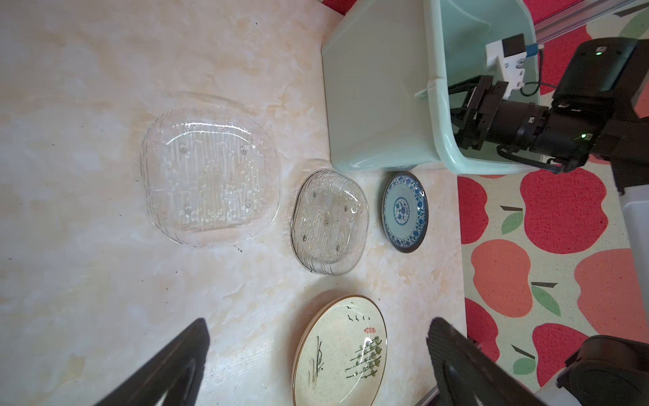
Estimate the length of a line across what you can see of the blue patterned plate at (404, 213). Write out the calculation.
True span ≈ 15.2 cm
Edges: (405, 172), (405, 252)
Span in the image = 252 − 172 = 80 px
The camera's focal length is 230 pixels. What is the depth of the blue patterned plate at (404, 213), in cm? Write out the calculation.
Distance = focal length × true span ÷ span in the image = 230 × 15.2 ÷ 80 = 43.7 cm
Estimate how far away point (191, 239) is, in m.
0.250
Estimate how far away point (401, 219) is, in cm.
46.4
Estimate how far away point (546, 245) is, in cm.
52.9
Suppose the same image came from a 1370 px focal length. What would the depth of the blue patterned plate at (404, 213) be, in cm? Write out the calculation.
Distance = focal length × true span ÷ span in the image = 1370 × 15.2 ÷ 80 = 260.3 cm
